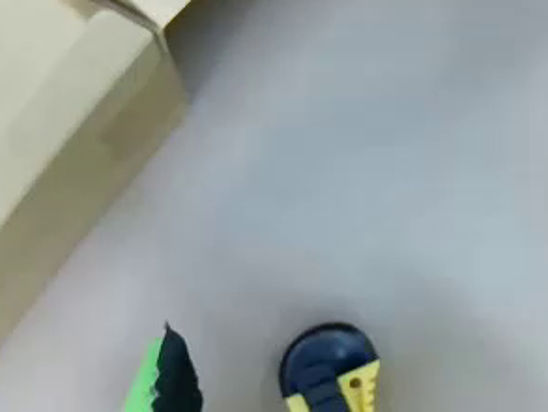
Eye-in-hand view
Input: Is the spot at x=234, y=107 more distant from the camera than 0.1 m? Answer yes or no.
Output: yes
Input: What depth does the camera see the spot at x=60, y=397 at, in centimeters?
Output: roughly 24.8 cm
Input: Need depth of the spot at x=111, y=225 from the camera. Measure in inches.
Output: roughly 10.0 in
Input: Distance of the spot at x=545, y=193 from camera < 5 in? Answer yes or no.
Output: no
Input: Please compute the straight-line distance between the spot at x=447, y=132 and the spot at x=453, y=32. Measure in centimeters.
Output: roughly 4.1 cm
